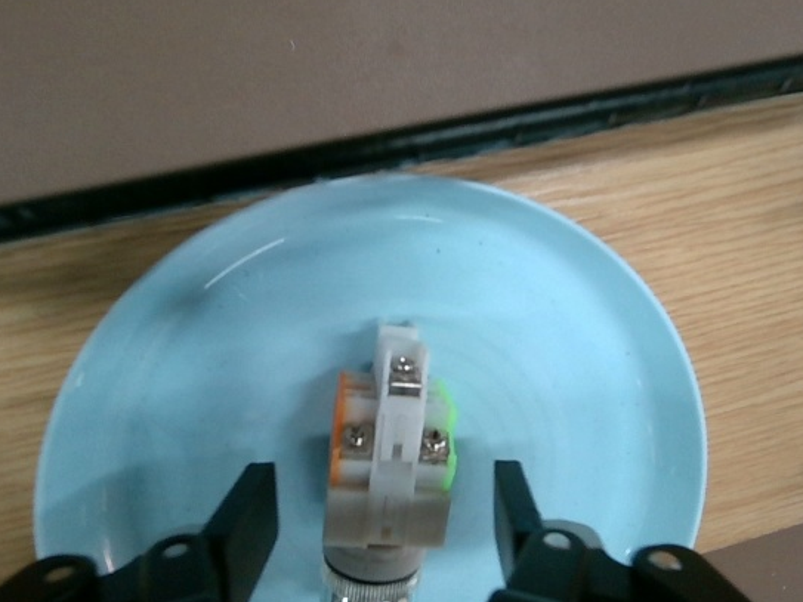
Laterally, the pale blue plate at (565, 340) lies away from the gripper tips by 0.055 m to the right.
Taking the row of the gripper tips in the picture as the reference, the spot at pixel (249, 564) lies below it.
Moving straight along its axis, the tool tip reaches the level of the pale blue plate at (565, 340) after 0.016 m.
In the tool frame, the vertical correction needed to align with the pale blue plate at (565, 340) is 0.040 m up.
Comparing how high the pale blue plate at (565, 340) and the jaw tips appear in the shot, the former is higher.
